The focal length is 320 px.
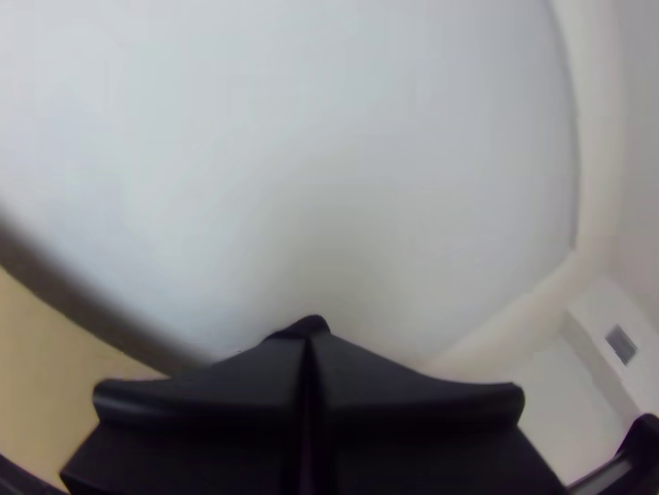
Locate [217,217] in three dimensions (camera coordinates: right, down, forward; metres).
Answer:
(-0.220, -0.059, 0.593)

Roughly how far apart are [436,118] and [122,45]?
603 millimetres

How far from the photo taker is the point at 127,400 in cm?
3.4

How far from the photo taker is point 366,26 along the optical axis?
447mm

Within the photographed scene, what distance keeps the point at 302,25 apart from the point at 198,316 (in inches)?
27.00

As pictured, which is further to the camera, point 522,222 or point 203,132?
point 522,222

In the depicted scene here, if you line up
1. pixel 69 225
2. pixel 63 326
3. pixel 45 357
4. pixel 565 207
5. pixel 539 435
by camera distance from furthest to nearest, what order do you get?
pixel 539 435 > pixel 565 207 > pixel 69 225 > pixel 63 326 > pixel 45 357

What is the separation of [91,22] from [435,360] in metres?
1.483

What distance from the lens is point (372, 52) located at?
0.480 metres

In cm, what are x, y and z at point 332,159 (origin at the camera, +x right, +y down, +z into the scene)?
(0.7, -16.8, 58.6)

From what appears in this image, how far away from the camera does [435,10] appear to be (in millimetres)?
445

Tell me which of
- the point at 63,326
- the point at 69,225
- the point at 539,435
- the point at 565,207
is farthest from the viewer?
the point at 539,435

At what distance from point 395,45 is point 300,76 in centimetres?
18.6

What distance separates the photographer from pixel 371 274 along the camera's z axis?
2.603 ft

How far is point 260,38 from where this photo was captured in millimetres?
423

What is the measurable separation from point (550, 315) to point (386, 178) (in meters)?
1.388

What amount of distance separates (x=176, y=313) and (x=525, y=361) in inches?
79.15

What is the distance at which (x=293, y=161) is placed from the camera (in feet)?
1.864

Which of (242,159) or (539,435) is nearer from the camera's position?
(242,159)

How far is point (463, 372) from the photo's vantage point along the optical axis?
1.376 m

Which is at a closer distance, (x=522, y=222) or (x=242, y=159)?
(x=242, y=159)

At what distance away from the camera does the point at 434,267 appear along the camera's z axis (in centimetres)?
84.2

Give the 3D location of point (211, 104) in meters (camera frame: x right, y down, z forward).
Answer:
(-0.194, -0.244, 0.468)
